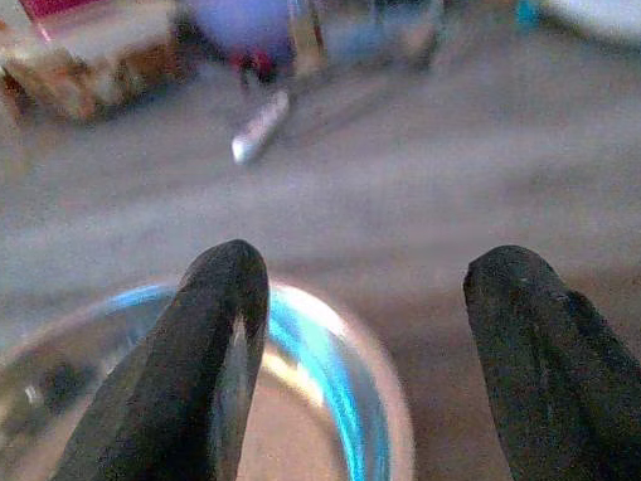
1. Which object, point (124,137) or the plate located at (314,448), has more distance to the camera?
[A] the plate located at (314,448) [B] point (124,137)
B
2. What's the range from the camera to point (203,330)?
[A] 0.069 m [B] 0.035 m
A
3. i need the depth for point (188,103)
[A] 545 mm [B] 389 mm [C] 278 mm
B
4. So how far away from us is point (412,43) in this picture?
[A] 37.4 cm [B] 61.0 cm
A
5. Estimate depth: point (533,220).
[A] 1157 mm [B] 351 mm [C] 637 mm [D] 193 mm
D
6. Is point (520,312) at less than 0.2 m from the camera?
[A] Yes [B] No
A
